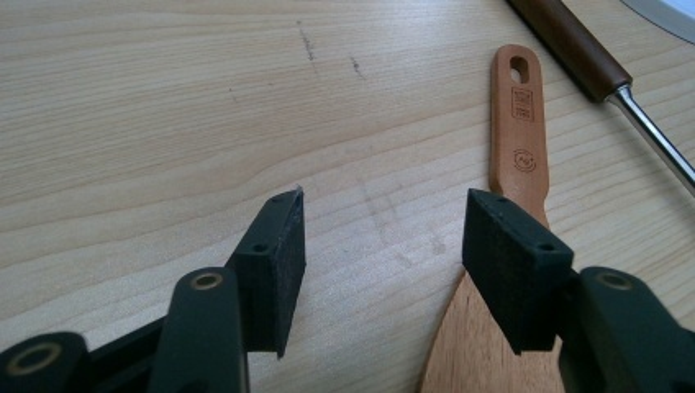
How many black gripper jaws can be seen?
There are two black gripper jaws.

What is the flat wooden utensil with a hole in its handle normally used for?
Stirring or turning food

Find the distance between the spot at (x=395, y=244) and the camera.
14.5 cm

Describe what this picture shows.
A black two-jawed gripper is open above a light wooden surface, with a wooden spatula partly behind its right jaw and a metal-shafted utensil with a dark brown handle at the upper right.

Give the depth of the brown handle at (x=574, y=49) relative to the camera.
19.0 cm

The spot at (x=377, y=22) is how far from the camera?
20.0 cm

